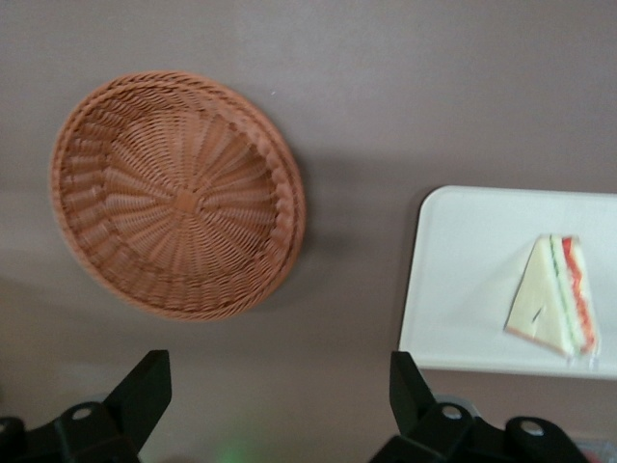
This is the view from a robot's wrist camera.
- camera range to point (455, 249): 48.4 cm
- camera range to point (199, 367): 57.0 cm
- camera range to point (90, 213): 45.8 cm
